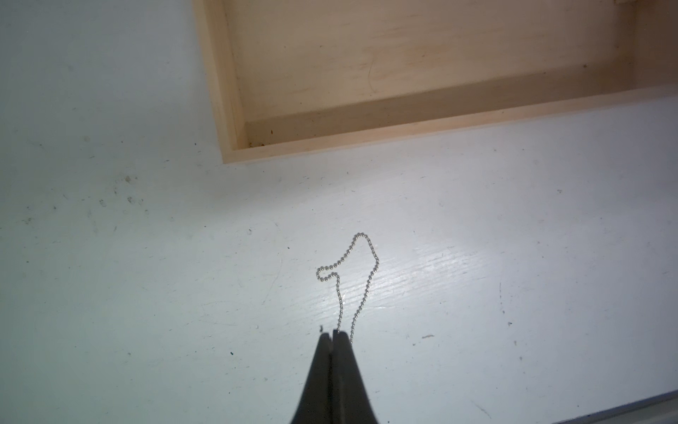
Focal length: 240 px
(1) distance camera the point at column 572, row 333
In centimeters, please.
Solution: roughly 20.7 cm
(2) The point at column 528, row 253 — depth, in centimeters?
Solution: roughly 19.5 cm
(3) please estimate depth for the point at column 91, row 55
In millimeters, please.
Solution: roughly 167 mm
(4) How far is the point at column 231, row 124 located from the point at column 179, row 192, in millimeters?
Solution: roughly 74 mm
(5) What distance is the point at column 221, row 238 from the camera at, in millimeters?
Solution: roughly 188 mm
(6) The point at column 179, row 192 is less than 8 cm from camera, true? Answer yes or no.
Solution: no
